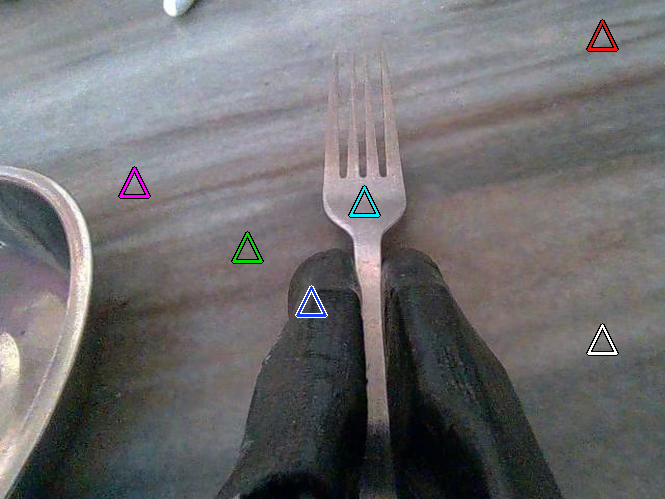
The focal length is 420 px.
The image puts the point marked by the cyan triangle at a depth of 122 millimetres.
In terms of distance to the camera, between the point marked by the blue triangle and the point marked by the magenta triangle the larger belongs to the point marked by the magenta triangle.
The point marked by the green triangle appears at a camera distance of 120 millimetres.
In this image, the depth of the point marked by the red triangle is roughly 143 millimetres.
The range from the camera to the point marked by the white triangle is 86 millimetres.
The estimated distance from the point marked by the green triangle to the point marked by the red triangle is 139 millimetres.
